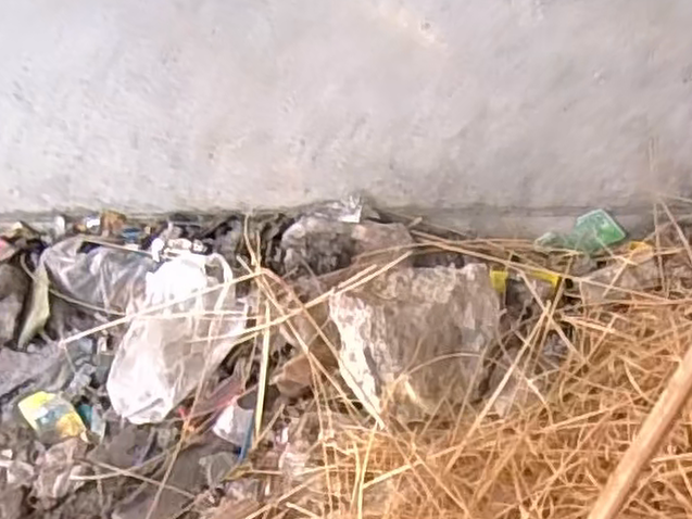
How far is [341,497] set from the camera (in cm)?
84.8

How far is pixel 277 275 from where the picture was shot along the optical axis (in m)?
1.063

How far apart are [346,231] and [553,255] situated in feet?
0.998

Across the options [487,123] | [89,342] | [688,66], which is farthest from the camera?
[89,342]

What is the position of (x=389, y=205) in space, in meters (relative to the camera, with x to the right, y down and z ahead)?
(0.067, -0.076, 1.125)

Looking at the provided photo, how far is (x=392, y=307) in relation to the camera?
93.8 cm

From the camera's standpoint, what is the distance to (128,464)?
3.159 feet

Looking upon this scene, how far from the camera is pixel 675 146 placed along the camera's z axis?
0.973 meters

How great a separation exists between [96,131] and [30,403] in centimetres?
37.9

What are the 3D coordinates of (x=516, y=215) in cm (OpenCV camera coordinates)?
(25.2, -6.2, 110.5)

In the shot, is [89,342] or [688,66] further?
[89,342]

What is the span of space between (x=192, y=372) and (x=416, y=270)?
323mm

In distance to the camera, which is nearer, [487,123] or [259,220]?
[487,123]

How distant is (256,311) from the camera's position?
1.054m

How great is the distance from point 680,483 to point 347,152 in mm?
606

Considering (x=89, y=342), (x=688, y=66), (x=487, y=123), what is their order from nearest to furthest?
1. (x=688, y=66)
2. (x=487, y=123)
3. (x=89, y=342)

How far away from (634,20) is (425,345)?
45.2cm

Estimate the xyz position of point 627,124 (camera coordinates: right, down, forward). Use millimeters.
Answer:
(364, -172, 971)

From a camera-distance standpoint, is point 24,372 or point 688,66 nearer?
point 688,66

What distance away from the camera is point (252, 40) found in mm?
972

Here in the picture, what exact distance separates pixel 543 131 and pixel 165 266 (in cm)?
56.4

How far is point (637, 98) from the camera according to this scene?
94.3 centimetres

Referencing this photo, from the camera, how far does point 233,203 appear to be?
45.85 inches
